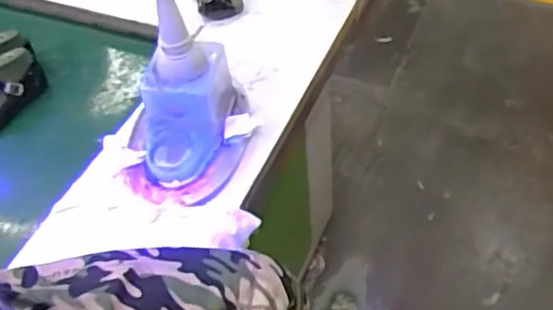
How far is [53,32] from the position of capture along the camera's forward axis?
132.5cm

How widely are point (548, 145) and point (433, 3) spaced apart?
78.3 centimetres

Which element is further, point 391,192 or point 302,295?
point 391,192

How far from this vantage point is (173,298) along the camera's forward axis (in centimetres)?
70.9

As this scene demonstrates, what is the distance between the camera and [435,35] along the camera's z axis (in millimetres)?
2299

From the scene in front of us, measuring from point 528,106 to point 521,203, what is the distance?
41.3 cm

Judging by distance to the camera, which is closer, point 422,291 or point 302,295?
point 302,295

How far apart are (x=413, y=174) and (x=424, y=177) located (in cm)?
3.4

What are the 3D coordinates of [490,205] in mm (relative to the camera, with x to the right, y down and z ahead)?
(629, 151, 1804)

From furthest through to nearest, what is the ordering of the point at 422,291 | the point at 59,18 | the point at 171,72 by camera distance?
the point at 422,291 → the point at 59,18 → the point at 171,72

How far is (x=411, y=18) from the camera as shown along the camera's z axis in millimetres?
2385

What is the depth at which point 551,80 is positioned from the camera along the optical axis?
6.894 feet

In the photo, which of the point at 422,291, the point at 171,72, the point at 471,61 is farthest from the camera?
the point at 471,61

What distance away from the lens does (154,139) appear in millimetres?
970

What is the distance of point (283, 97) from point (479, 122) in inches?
46.46

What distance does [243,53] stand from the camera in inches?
45.89

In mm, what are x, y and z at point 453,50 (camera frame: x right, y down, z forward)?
(653, -387, 2249)

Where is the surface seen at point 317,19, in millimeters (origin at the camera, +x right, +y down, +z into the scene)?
(79, -261, 1200)

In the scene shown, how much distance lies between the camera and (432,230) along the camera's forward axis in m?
1.75

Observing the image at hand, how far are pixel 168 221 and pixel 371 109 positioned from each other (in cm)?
129.4

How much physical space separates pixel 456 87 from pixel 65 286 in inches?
66.68

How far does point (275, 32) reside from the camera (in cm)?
119.2
